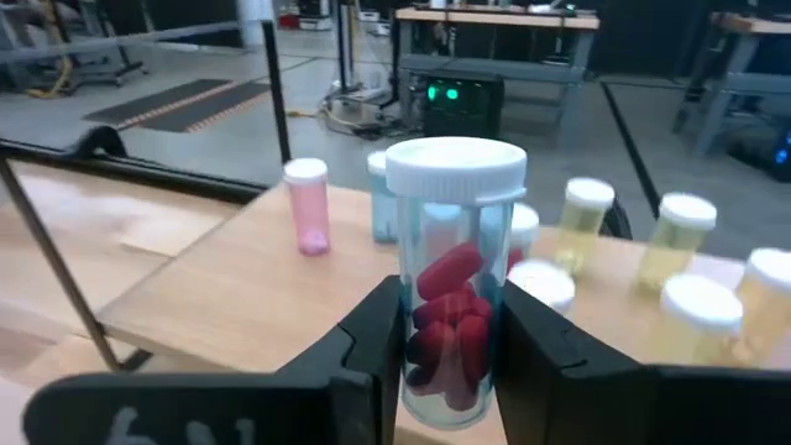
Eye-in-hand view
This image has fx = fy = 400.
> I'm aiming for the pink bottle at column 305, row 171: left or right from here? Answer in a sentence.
Measured against the claw, the pink bottle at column 305, row 171 lies left.
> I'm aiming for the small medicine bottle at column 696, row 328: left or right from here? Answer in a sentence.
Measured against the claw, the small medicine bottle at column 696, row 328 lies right.
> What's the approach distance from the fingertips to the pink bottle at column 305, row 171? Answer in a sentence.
Measured along the approach axis, the fingertips are short of the pink bottle at column 305, row 171 by 151mm.
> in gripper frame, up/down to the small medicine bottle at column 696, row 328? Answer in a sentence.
To bring the jaws onto the small medicine bottle at column 696, row 328 vertically in the wrist view, the gripper should travel 36mm down.
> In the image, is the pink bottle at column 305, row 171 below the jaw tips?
No.
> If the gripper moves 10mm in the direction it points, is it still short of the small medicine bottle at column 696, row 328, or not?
yes
